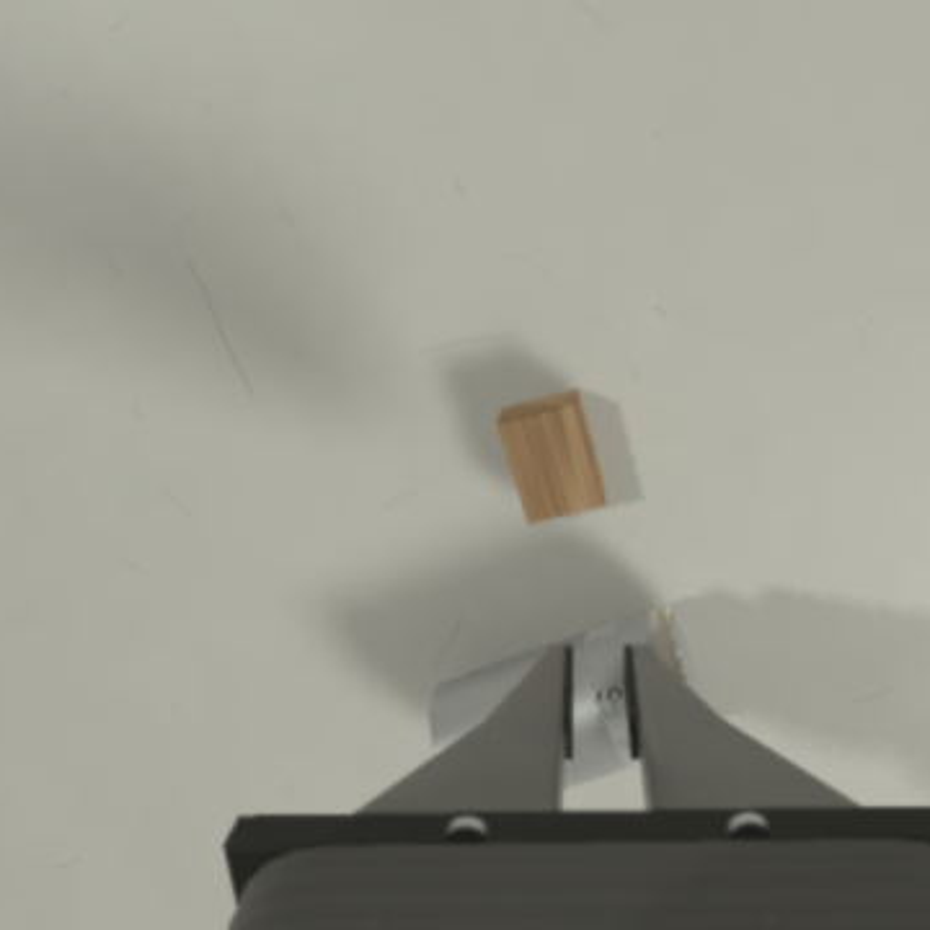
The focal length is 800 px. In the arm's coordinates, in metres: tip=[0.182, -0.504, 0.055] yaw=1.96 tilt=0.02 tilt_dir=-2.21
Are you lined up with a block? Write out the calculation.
Block: at (551, 455)
Where the gripper would land: (596, 550)
Error right in the image: about -0.010 m
Error up in the image: about 0.029 m
Image right, in the arm's axes = (cos(yaw), sin(yaw)) = (cos(1.96), sin(1.96)) = (-0.379, 0.925)
Image up, in the arm's axes = (-sin(yaw), cos(yaw)) = (-0.925, -0.379)
Move = error right * image right + error up * image up = -0.010 * (-0.379, 0.925) + 0.029 * (-0.925, -0.379) = (-0.023, -0.020) m
Target = tip + move = (0.182, -0.504) + (-0.023, -0.020) = (0.159, -0.524) m
Distance to move = sqrt((-0.023)^2 + (-0.020)^2) = 0.030 m
Lined up (within 0.02 m)? 0.030 >= 0.02, so no
